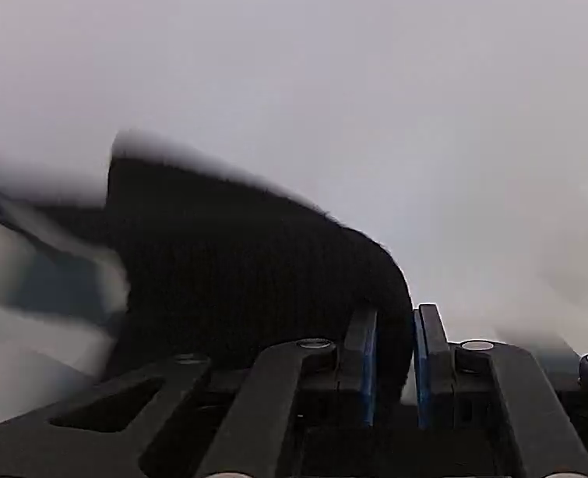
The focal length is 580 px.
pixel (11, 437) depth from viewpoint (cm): 7.2
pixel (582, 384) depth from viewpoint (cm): 8.8
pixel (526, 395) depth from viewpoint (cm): 8.2
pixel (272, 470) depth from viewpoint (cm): 6.9
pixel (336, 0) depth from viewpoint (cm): 35.5
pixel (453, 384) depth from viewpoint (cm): 9.9
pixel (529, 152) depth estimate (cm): 42.8
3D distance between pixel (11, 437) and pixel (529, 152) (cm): 43.3
